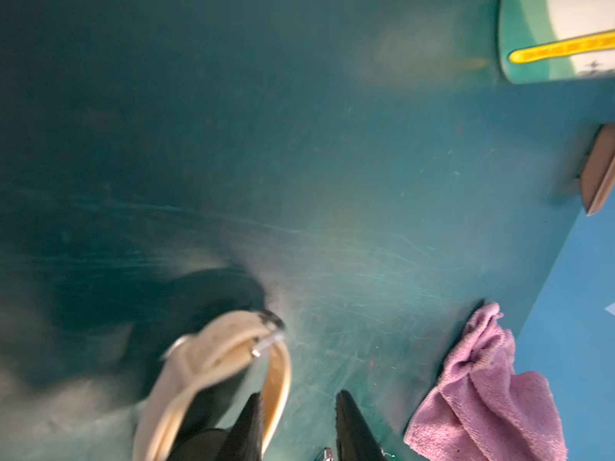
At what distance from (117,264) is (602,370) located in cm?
66.9

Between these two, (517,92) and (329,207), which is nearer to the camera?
(329,207)

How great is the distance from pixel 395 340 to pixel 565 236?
1.317 ft

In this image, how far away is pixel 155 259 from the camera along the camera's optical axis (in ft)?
0.239

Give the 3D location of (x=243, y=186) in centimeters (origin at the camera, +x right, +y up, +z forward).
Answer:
(-2.0, 1.3, 8.2)

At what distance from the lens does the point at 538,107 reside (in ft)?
0.629

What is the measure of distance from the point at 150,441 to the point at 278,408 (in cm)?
5.0

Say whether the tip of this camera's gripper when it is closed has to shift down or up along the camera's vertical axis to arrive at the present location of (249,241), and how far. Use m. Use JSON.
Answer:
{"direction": "up", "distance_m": 0.054}

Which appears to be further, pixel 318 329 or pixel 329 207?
pixel 318 329

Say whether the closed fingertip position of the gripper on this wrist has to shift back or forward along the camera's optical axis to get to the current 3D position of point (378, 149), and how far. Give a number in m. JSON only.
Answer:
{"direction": "forward", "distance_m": 0.022}

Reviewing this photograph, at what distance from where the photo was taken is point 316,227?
10.6 cm

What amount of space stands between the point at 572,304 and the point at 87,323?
0.639 m

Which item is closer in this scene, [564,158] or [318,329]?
[318,329]

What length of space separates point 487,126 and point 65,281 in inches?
8.05

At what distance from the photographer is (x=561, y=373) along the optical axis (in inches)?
17.91

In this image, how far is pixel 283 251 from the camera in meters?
0.099

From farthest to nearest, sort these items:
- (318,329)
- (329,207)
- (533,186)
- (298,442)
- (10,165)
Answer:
(533,186) → (298,442) → (318,329) → (329,207) → (10,165)

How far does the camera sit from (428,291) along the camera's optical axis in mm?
186

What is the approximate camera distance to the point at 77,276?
0.206ft

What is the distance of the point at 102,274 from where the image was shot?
66 mm

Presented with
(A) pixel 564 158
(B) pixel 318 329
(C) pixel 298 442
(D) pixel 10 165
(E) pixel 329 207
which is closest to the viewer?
(D) pixel 10 165

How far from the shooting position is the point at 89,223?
0.062 meters

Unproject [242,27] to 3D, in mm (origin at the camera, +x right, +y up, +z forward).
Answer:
(-17, 49, 70)

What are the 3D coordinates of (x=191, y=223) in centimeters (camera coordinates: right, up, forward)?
(-3.5, 0.2, 7.6)

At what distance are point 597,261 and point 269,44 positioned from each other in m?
0.591

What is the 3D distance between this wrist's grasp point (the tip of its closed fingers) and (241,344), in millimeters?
28

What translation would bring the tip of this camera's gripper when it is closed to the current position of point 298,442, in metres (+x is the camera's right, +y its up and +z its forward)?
(-0.003, -0.064, 0.059)
